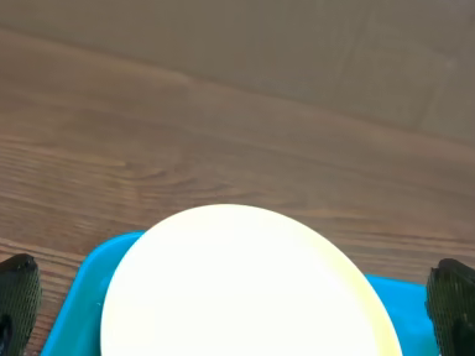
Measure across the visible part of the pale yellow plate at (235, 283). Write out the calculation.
Physical size ≈ 17.6 cm
Edge pixels: (111, 280), (365, 280)
Size in the image = 365 - 111 = 254 px
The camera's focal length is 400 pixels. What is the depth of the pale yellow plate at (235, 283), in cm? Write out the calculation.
Distance from the camera = focal length × physical size / size in the image = 400 × 17.6 / 254 = 27.7 cm
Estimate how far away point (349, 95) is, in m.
0.631
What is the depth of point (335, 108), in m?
0.642
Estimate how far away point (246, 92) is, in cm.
61.3
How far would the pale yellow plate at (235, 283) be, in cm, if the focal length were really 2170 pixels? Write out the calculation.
Distance from the camera = focal length × physical size / size in the image = 2170 × 17.6 / 254 = 150.4 cm
